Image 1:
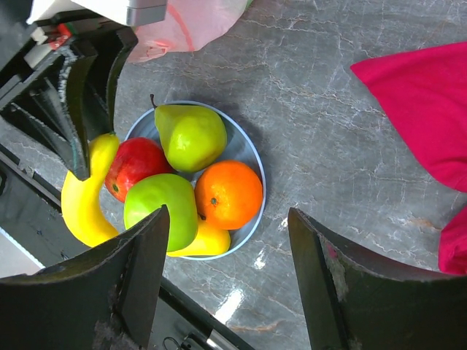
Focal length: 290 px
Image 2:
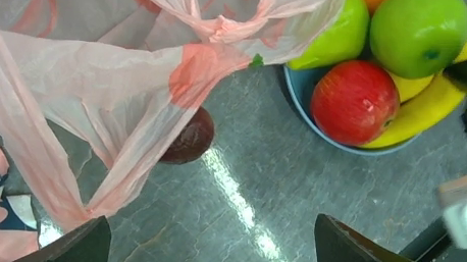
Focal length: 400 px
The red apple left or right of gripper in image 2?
right
